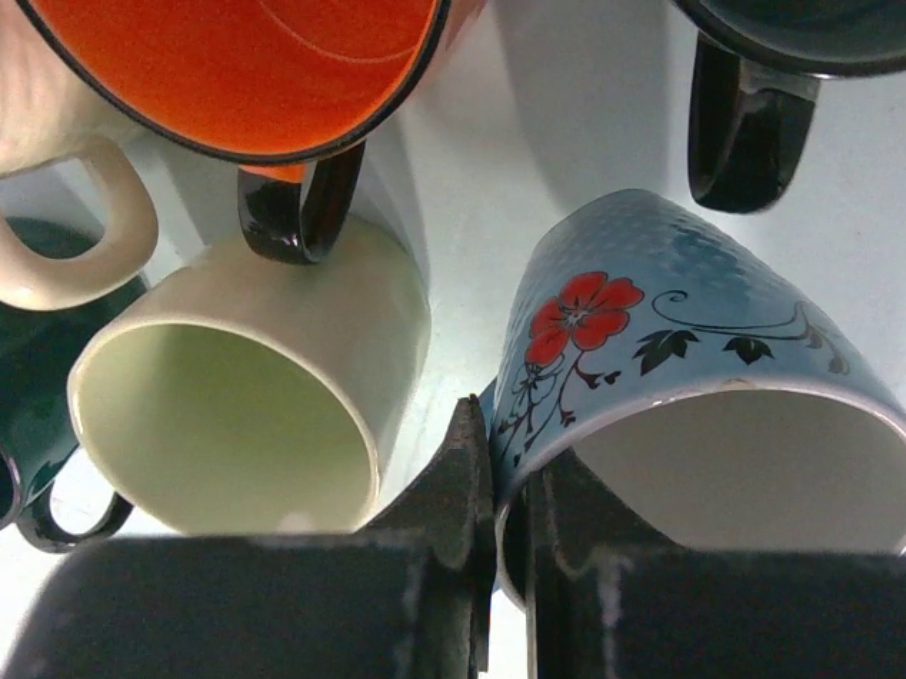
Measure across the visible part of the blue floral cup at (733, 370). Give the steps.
True size ≈ 7.0 cm
Opposite edges: (499, 370), (870, 370)
Size in the image = 870 - 499 = 371 px
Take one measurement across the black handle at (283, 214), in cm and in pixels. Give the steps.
True size ≈ 3.0 cm
Opposite edges: (242, 224), (351, 200)
Size in the image = √((351 - 242)² + (224 - 200)²) = 112 px
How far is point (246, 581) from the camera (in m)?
0.03
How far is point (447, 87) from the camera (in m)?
0.20
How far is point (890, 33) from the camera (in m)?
0.10
